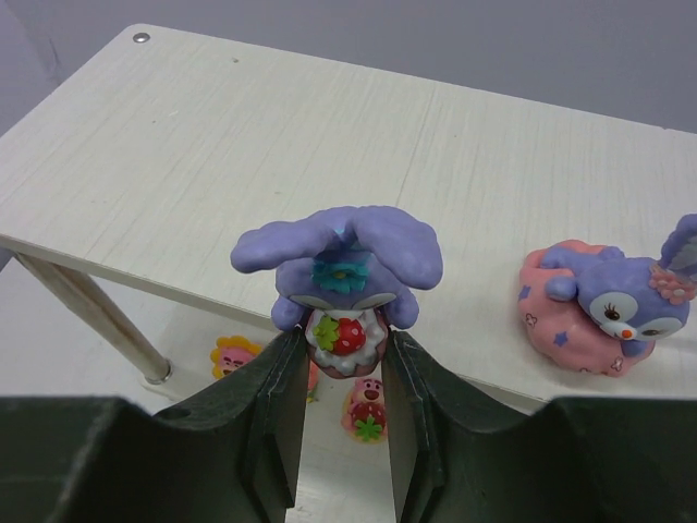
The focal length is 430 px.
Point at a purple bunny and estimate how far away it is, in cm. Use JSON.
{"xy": [637, 299], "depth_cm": 13.9}
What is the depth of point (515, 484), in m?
0.039
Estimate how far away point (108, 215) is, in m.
0.218
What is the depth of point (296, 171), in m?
0.238
